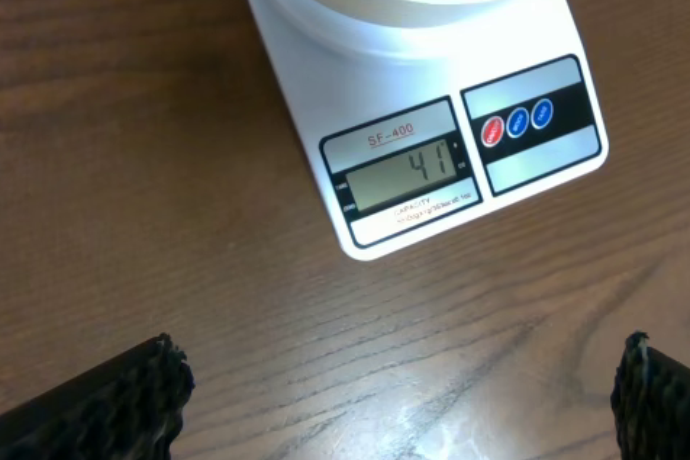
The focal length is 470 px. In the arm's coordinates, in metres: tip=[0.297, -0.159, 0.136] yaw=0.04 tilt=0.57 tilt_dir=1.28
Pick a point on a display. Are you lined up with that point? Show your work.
Display: pixel (416, 169)
Going straight down, the gripper lands at: (343, 294)
Gap right in the picture ~ 0.031 m
Gap up in the picture ~ 0.062 m
Picture right, in the arm's axes = (cos(yaw), sin(yaw)) = (cos(0.04), sin(0.04)) = (0.999, 0.040)
Picture up, in the arm's axes = (-sin(yaw), cos(yaw)) = (-0.040, 0.999)
Move = gap right * picture right + gap up * picture up = 0.031 * (0.999, 0.040) + 0.062 * (-0.040, 0.999) = (0.028, 0.063) m
New position = tip + move = (0.297, -0.159) + (0.028, 0.063) = (0.325, -0.096) m
Distance to move = sqrt(0.028**2 + 0.063**2) = 0.069 m
Lined up (within 0.02 m)? 0.069 >= 0.02, so no
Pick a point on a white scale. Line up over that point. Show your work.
White scale: pixel (448, 112)
Going straight down, the gripper lands at: (343, 294)
Gap right in the picture ~ 0.046 m
Gap up in the picture ~ 0.089 m
Picture right, in the arm's axes = (cos(yaw), sin(yaw)) = (cos(0.04), sin(0.04)) = (0.999, 0.040)
Picture up, in the arm's axes = (-sin(yaw), cos(yaw)) = (-0.040, 0.999)
Move = gap right * picture right + gap up * picture up = 0.046 * (0.999, 0.040) + 0.089 * (-0.040, 0.999) = (0.042, 0.091) m
New position = tip + move = (0.297, -0.159) + (0.042, 0.091) = (0.339, -0.068) m
Distance to move = sqrt(0.042**2 + 0.091**2) = 0.100 m
Lined up to begin with (within 0.02 m)? 0.100 >= 0.02, so no
